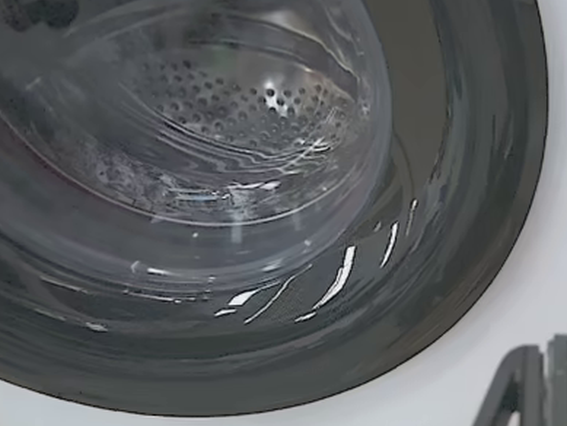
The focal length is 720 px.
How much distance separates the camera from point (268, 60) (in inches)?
19.91

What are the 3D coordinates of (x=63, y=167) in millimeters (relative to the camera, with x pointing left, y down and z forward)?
(144, -30, 571)

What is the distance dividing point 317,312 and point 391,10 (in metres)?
0.233

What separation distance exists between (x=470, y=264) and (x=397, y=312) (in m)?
0.069

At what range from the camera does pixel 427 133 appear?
0.464 metres

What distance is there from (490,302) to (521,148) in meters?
0.149

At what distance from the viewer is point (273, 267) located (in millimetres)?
562

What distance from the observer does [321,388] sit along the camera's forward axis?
586mm

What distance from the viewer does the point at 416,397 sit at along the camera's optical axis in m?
0.610

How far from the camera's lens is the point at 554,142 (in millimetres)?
462

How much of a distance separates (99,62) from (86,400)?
0.835 feet

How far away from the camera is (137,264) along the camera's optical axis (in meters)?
0.587

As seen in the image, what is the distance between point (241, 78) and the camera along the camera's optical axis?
1.698 ft

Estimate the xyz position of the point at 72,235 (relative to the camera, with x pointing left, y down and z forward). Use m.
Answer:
(0.142, 0.018, 0.583)

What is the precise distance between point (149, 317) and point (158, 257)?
4.5cm

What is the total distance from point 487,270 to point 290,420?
9.29 inches

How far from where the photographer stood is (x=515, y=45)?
0.414 m

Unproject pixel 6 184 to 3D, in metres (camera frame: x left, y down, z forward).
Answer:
(0.178, -0.018, 0.567)
